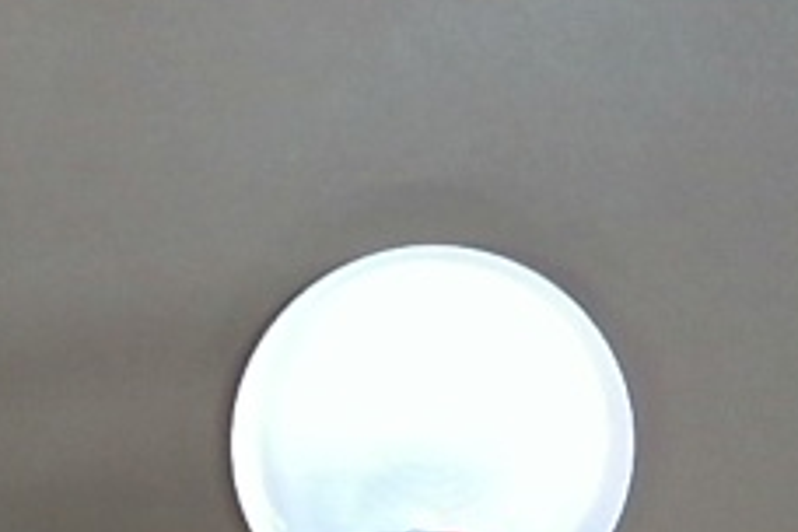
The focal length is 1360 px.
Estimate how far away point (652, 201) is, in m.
0.630
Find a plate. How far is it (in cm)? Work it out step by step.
Pixel: (432, 386)
Edge pixels: (232, 442), (631, 442)
Apparent size = 631 - 232 = 399 px
True size ≈ 18.5 cm
Depth = focal length · true size / apparent size = 1360 · 18.5 / 399 = 63.1 cm
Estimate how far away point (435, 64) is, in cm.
63.0
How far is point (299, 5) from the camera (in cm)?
63.1
